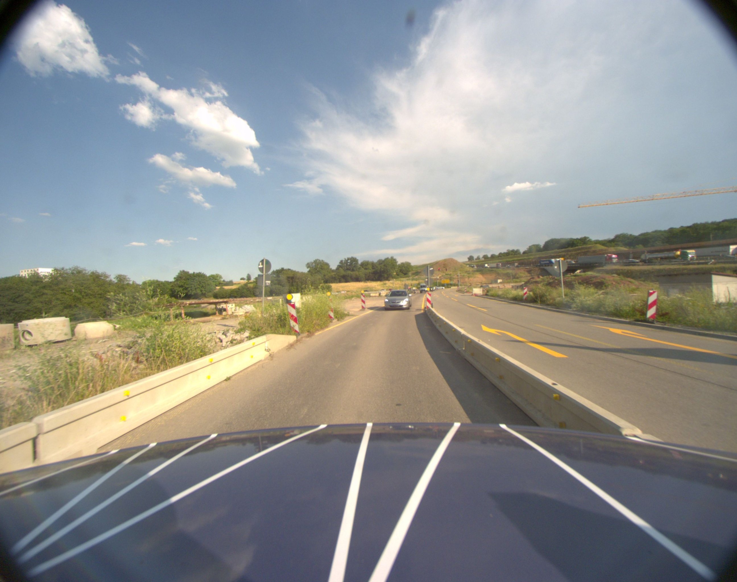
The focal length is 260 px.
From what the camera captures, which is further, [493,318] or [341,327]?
[493,318]

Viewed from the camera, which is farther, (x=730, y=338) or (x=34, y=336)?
(x=34, y=336)

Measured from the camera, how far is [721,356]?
5.85m

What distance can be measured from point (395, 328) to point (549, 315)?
9363mm

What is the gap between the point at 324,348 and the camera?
7516 mm

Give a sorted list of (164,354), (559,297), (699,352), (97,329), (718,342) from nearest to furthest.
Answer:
(164,354) → (699,352) → (718,342) → (97,329) → (559,297)

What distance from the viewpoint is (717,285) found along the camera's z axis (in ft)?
101

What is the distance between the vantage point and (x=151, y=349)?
13.6ft

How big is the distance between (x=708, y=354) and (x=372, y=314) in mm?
13208

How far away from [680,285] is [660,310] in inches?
1493

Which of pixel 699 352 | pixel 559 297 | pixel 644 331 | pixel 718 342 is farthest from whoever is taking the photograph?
pixel 559 297

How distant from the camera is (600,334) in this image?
8.47m

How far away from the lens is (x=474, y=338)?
8.35 meters

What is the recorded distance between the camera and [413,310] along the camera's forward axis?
18.5m

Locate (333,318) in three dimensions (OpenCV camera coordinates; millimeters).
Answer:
(-1784, 1231, 12685)

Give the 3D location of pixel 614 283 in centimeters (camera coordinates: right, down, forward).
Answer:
(5197, -223, 5496)

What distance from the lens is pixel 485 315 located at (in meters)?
14.8

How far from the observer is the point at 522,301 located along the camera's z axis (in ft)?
73.3

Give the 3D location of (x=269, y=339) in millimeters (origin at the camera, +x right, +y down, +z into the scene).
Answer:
(-2986, 1340, 7665)

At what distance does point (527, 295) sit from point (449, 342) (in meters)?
18.4

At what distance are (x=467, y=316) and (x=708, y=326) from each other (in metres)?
8.22

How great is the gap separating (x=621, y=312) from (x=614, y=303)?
132 cm

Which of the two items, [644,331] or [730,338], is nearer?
[730,338]
